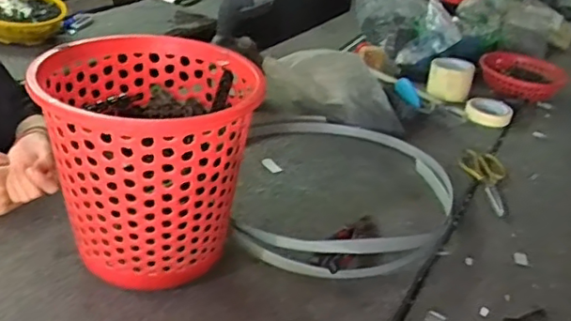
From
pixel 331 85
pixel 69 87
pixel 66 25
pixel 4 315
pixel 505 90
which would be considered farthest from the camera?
pixel 66 25

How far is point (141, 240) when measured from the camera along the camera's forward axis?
0.633m

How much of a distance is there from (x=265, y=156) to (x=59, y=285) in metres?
0.427

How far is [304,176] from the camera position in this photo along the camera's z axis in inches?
37.47

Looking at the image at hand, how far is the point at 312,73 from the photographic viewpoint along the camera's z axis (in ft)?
3.540

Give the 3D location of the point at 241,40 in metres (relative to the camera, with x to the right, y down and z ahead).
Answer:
(-0.084, -0.230, 1.119)

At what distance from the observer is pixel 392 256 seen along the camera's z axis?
768mm

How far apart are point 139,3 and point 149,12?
0.292 ft

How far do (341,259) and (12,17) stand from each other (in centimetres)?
125.3

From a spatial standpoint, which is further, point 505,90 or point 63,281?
point 505,90

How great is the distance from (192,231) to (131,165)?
11.8 centimetres

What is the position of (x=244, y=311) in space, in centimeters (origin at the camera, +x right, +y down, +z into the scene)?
(-4.8, 17.9, 69.0)

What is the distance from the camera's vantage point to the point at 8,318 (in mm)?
629

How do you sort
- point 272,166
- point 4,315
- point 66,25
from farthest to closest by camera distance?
point 66,25, point 272,166, point 4,315

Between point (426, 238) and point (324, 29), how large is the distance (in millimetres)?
968

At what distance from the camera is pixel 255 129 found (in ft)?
3.667

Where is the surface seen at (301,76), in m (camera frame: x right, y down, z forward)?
(0.030, -0.156, 1.077)

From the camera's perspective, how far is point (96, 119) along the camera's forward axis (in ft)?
1.820

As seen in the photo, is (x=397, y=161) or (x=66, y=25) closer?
(x=397, y=161)

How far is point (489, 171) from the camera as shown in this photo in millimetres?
1023

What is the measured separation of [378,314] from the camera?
706 mm

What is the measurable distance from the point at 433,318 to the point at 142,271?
349mm

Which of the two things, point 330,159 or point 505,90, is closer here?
point 330,159
